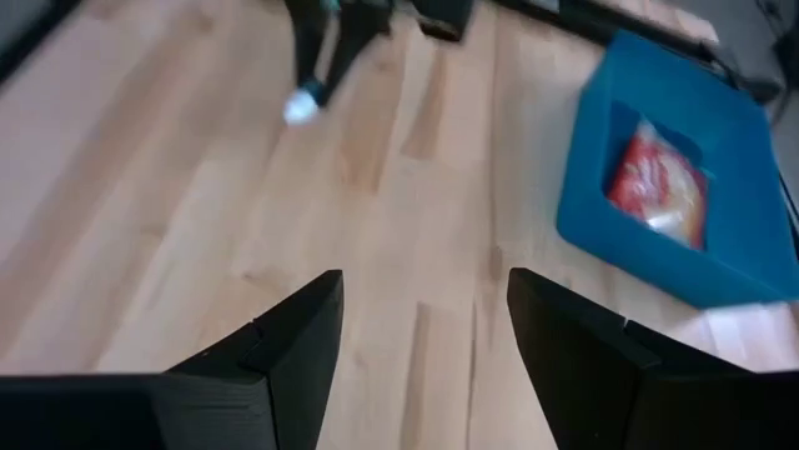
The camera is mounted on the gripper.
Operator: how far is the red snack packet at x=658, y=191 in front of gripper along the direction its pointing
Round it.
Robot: The forward offset of the red snack packet at x=658, y=191 from the gripper's fingertips along the gripper's axis is 11 inches.
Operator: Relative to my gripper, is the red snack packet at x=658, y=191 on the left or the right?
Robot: To reach the red snack packet at x=658, y=191, the hand has to go right.
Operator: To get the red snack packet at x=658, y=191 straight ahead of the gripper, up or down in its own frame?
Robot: To aim directly at the red snack packet at x=658, y=191, the end effector must shift, in its own frame, down.
